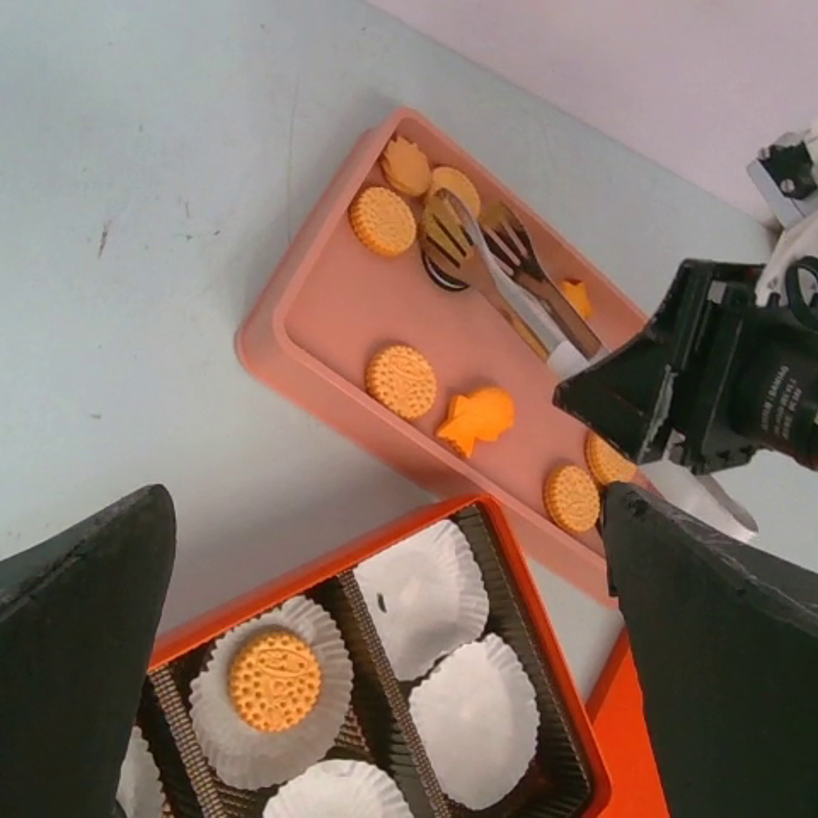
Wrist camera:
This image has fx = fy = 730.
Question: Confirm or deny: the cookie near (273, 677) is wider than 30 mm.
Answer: yep

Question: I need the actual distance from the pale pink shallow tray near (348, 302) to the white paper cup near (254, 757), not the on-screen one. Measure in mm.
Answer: 264 mm

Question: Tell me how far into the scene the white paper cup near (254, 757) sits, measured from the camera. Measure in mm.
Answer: 362 mm

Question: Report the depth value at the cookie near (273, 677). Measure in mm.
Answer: 375 mm

